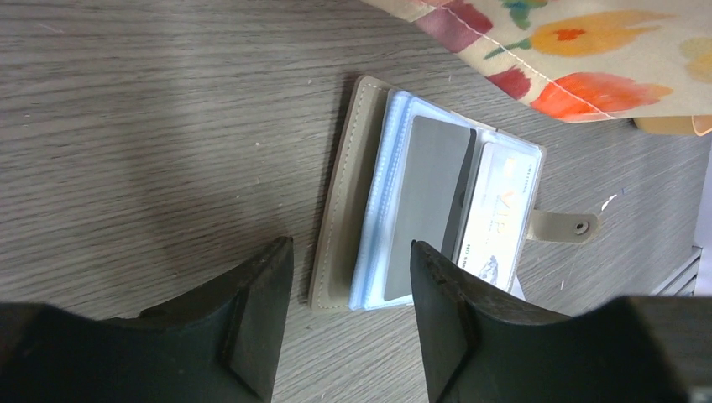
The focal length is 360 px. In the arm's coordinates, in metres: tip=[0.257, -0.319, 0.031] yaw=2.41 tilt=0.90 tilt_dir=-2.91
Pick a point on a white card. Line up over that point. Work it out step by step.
White card: at (495, 227)
Where the gripper would land: (329, 238)
Gap right in the image ≈ 0.108 m
Gap up in the image ≈ -0.008 m, after correcting for the viewing angle (in raw pixels, the point is above the landing spot)
Image right, in the arm's axes = (cos(yaw), sin(yaw)) = (cos(2.41), sin(2.41)) = (-0.744, 0.668)
Image up, in the arm's axes = (-sin(yaw), cos(yaw)) = (-0.668, -0.744)
Move = gap right × image right + gap up × image up = 0.108 × (-0.744, 0.668) + (-0.008) × (-0.668, -0.744) = (-0.075, 0.078) m
New position = tip + move = (0.257, -0.319) + (-0.075, 0.078) = (0.182, -0.241) m
Length of the move = √((-0.075)² + 0.078²) = 0.108 m
Lined up to begin with (within 0.02 m)? 0.108 ≥ 0.02, so no
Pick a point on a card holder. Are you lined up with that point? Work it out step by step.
Card holder: at (339, 210)
Where the gripper would land: (329, 238)
Gap right in the image ≈ 0.005 m
Gap up in the image ≈ 0.012 m
Image right, in the arm's axes = (cos(yaw), sin(yaw)) = (cos(2.41), sin(2.41)) = (-0.744, 0.668)
Image up, in the arm's axes = (-sin(yaw), cos(yaw)) = (-0.668, -0.744)
Move = gap right × image right + gap up × image up = 0.005 × (-0.744, 0.668) + 0.012 × (-0.668, -0.744) = (-0.012, -0.006) m
New position = tip + move = (0.257, -0.319) + (-0.012, -0.006) = (0.245, -0.325) m
Length of the move = √((-0.012)² + (-0.006)²) = 0.013 m
Lined up (within 0.02 m)? 0.013 < 0.02, so yes
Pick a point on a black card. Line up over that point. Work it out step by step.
Black card: at (427, 201)
Where the gripper would land: (329, 238)
Gap right in the image ≈ 0.048 m
Gap up in the image ≈ 0.014 m
Image right, in the arm's axes = (cos(yaw), sin(yaw)) = (cos(2.41), sin(2.41)) = (-0.744, 0.668)
Image up, in the arm's axes = (-sin(yaw), cos(yaw)) = (-0.668, -0.744)
Move = gap right × image right + gap up × image up = 0.048 × (-0.744, 0.668) + 0.014 × (-0.668, -0.744) = (-0.045, 0.022) m
New position = tip + move = (0.257, -0.319) + (-0.045, 0.022) = (0.212, -0.297) m
Length of the move = √((-0.045)² + 0.022²) = 0.050 m
Lined up to begin with (within 0.02 m)? 0.050 ≥ 0.02, so no
